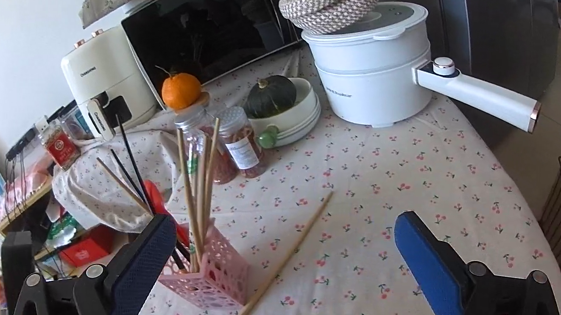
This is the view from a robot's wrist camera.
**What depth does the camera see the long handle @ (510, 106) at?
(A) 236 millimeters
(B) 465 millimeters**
A

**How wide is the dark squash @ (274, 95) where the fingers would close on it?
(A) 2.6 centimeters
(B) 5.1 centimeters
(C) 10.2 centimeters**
C

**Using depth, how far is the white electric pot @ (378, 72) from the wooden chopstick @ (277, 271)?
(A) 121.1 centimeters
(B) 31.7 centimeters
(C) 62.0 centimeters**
B

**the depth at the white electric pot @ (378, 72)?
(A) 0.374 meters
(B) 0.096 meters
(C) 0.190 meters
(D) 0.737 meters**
A

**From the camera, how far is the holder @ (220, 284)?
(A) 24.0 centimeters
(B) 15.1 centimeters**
A

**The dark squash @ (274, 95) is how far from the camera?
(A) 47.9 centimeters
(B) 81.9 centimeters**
A

